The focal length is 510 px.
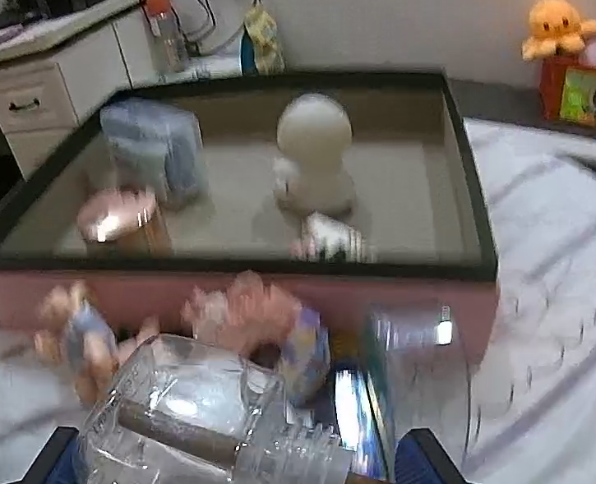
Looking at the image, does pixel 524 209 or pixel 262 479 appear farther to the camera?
pixel 524 209

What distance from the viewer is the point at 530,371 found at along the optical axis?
215 millimetres

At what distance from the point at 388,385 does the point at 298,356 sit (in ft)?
0.131

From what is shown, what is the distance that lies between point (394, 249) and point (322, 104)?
0.312ft

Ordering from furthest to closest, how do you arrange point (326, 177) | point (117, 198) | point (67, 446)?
1. point (326, 177)
2. point (117, 198)
3. point (67, 446)

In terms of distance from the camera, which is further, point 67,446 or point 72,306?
point 72,306

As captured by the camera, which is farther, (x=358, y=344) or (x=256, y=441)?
(x=358, y=344)

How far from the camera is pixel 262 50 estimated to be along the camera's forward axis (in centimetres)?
129.0

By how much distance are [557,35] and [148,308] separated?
115.1cm

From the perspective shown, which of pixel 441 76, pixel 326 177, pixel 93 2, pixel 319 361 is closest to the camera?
pixel 319 361

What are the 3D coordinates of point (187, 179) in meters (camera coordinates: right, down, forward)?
(-0.074, -0.044, 0.341)

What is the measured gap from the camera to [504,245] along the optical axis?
28.6 centimetres

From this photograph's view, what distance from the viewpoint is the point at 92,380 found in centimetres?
19.3

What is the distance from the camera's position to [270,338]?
0.642ft

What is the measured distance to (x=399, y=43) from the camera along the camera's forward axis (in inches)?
52.08

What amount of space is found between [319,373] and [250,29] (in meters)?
1.227

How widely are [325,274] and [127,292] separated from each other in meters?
0.096

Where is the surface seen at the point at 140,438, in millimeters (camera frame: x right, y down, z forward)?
(-33, 42, 99)

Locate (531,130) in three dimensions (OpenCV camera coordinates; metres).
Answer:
(0.535, -0.265, 1.056)

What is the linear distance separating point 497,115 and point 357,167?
2.953 feet

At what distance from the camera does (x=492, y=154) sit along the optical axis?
0.368m

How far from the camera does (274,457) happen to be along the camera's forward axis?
0.314 feet

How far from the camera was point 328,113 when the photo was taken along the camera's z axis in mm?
293
